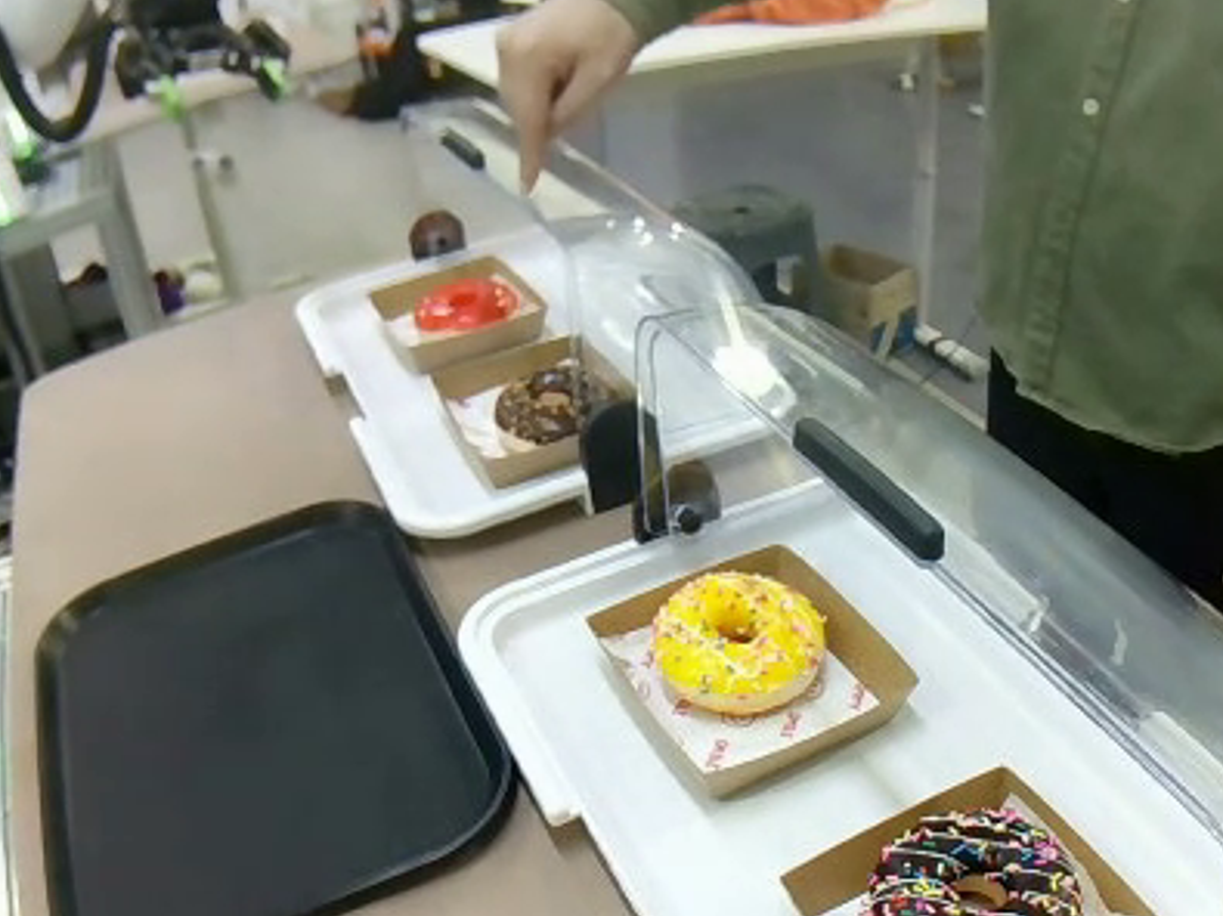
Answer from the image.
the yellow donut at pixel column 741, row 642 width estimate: 9cm
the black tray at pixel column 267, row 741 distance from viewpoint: 61cm
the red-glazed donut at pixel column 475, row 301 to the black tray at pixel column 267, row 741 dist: 48cm
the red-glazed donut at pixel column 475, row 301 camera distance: 94cm
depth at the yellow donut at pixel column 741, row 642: 61cm
